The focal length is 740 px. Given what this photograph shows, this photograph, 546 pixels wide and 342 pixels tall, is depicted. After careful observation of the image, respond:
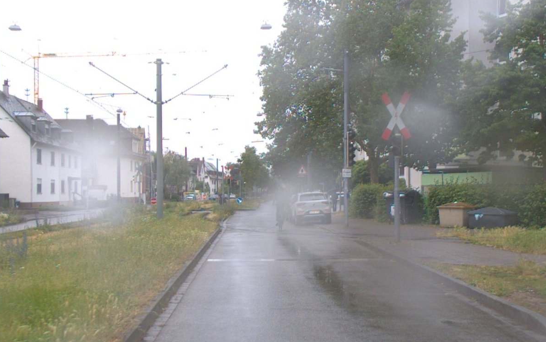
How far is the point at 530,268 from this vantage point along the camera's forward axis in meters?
13.1

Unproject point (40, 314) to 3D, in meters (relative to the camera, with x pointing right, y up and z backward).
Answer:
(-2.22, -1.31, -7.10)

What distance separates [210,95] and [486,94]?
1231 centimetres

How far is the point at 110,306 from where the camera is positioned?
26.5 feet

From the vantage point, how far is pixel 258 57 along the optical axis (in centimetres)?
6214

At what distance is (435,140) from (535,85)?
23.1ft

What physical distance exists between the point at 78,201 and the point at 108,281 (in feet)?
234

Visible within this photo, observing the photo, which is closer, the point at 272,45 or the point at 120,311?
the point at 120,311

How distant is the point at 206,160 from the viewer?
2845 inches

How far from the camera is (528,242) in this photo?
56.0 feet

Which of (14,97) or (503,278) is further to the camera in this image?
(14,97)

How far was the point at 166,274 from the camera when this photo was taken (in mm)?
12606

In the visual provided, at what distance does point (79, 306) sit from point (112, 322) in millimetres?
482

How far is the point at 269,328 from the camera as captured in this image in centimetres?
843

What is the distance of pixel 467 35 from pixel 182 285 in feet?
115

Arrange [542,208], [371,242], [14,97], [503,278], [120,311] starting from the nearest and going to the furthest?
[120,311], [503,278], [371,242], [542,208], [14,97]

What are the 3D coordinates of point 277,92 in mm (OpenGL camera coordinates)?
(415, 6172, -61484)

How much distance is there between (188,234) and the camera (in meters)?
20.3

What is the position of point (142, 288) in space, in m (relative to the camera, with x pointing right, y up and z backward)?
(-1.88, -1.61, -10.71)

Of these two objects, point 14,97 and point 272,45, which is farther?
point 14,97

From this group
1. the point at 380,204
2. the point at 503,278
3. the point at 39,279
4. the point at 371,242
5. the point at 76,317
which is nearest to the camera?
the point at 76,317

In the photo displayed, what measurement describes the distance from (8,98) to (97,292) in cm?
7225

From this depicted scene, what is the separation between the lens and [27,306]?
793cm
